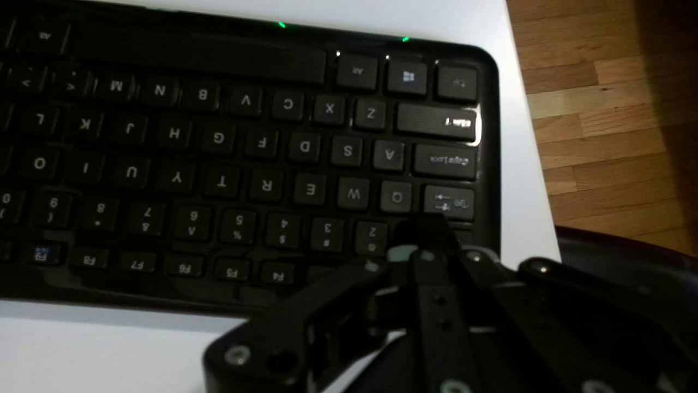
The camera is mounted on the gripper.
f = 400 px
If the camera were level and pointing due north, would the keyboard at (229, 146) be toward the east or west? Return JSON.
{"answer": "west"}
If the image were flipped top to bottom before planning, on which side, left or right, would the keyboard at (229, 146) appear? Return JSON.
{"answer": "left"}
